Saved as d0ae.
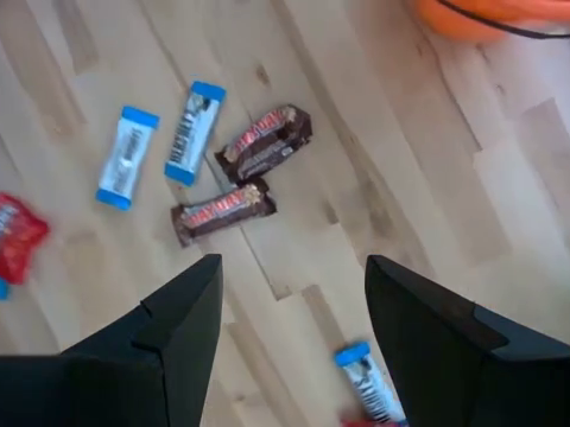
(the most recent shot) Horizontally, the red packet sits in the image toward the left.
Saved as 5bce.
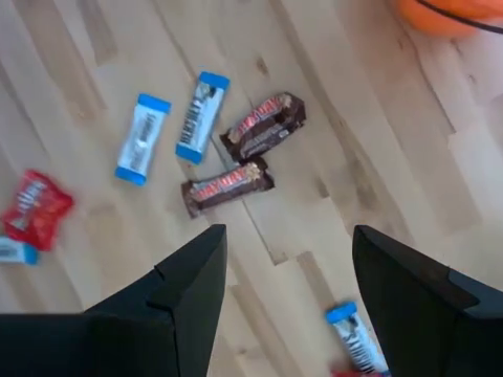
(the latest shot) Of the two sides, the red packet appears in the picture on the left.
